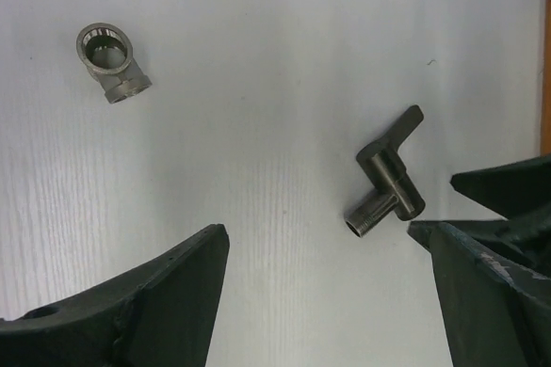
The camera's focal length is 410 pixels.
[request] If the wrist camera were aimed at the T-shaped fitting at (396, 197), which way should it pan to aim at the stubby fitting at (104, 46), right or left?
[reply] Left
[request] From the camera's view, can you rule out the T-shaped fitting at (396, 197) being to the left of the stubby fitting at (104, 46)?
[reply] Yes
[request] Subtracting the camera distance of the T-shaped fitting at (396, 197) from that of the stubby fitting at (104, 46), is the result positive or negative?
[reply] Negative
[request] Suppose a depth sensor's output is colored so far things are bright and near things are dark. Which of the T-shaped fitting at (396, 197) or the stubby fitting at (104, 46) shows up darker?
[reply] The stubby fitting
